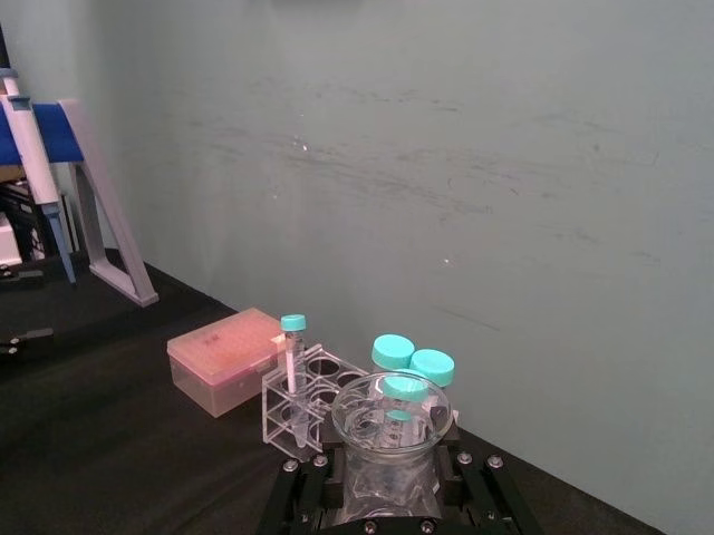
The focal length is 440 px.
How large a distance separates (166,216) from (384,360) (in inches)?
41.36

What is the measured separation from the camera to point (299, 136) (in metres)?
0.837

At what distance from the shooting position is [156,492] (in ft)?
1.181

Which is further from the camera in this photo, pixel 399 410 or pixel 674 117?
pixel 674 117

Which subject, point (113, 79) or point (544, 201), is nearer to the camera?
point (544, 201)

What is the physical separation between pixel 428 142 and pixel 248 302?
24.92 inches

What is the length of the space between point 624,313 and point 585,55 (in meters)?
0.333

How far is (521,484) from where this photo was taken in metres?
0.388

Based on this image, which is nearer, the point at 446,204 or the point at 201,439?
the point at 201,439

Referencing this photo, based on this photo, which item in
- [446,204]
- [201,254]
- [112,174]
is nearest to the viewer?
[446,204]

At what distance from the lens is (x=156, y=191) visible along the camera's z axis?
1.212 m

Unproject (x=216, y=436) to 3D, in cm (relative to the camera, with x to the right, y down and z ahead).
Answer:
(-13.2, 16.1, 41.7)

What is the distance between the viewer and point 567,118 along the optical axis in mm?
557

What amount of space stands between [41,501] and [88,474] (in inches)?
1.34

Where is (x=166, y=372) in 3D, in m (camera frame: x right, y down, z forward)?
(-0.215, 0.119, 0.497)

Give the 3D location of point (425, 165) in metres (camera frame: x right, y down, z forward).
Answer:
(0.110, -0.163, 0.695)

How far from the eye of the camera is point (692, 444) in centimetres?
57.5

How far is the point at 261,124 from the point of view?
2.919 ft

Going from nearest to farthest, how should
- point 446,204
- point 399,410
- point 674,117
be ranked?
point 399,410, point 674,117, point 446,204

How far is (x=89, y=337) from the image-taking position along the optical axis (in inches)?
21.65

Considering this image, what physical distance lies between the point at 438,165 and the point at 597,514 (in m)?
0.489

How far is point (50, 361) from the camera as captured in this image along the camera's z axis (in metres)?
0.500

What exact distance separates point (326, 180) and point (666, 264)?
54.9 centimetres
